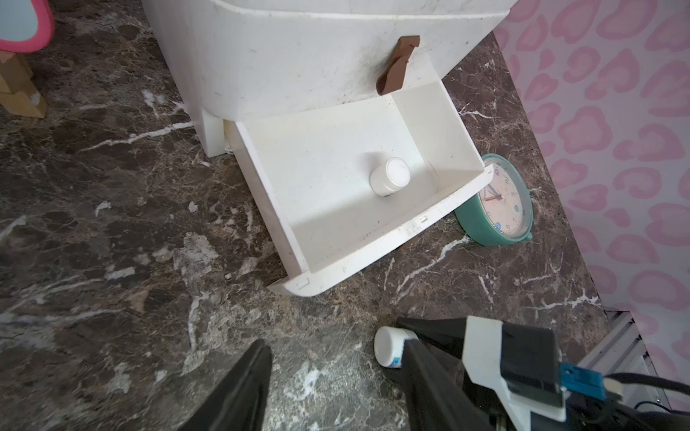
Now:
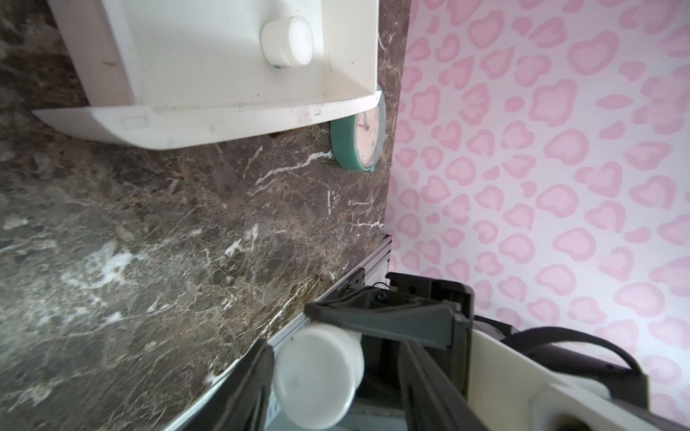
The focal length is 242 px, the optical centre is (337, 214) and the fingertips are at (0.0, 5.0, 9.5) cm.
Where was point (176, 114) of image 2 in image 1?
[322, 269]
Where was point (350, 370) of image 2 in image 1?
out of view
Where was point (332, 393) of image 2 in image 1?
out of view
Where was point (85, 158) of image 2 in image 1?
[288, 306]
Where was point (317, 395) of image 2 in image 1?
out of view
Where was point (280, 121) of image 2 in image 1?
[393, 242]
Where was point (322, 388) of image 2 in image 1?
out of view
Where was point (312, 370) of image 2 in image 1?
out of view
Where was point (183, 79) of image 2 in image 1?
[329, 236]
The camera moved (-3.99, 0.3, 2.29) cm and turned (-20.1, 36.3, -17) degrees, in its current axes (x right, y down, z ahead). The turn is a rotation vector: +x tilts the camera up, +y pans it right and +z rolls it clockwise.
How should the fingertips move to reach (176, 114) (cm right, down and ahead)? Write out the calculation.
Same point in image 1: (322, 269)
Lens distortion: small
Corrected for the turn = (322, 269) rotated by (20.1, -36.3, 17) degrees = (130, 147)
Parallax in x = 130 - 176 = -46 px
Pixels from centre = 130 - 337 = -207 px
Depth = (focal length * move right - pixels from centre * move ahead) / parallax = (242 * (-3.99) - (-207) * 2.29) / (-46) = (-965.58 - (-474.03)) / (-46) = -491.55 / (-46) = 10.7 cm
Right of the camera: about -7.1 cm
Down from the camera: about -4.2 cm
Offset = (right, down, depth) - fingertips = (-7.1, -4.2, 10.7) - (0.0, 5.0, 9.5) = (-7.1, -9.2, 1.2) cm
Between the fingers? no
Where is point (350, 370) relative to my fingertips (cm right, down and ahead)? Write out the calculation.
Same point in image 1: out of view, so can't triangulate
Estimated depth: about 9.3 cm
Right of the camera: about 0.5 cm
Down from the camera: about 5.6 cm
Offset = (right, down, depth) - fingertips = (0.5, 5.6, 9.3) - (0.0, 5.0, 9.5) = (0.5, 0.6, -0.2) cm
Between the fingers? yes
